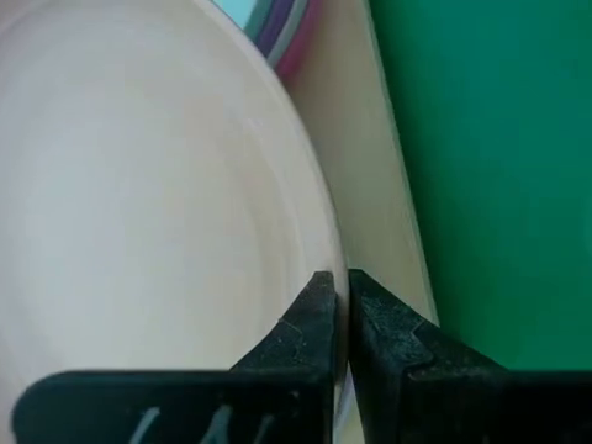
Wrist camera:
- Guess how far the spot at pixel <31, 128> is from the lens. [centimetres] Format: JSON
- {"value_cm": 16.1}
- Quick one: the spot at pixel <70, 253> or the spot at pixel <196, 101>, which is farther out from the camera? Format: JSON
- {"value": "spot at pixel <70, 253>"}
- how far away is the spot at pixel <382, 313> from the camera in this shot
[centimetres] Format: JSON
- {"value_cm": 7.8}
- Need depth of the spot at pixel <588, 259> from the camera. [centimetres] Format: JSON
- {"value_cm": 19.1}
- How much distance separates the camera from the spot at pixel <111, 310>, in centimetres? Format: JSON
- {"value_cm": 16.5}
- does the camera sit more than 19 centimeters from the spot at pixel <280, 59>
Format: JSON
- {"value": true}
